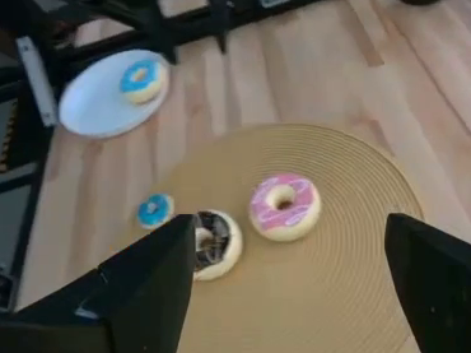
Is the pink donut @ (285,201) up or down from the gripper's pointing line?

Move the gripper down.

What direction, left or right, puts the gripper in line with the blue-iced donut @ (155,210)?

That's left.

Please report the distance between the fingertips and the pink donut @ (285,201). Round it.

Approximately 37 cm.

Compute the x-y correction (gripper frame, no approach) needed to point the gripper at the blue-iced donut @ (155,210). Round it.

You'd move 14 cm left and 18 cm down.

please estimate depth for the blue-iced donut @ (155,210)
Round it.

It's roughly 52 cm from the lens.

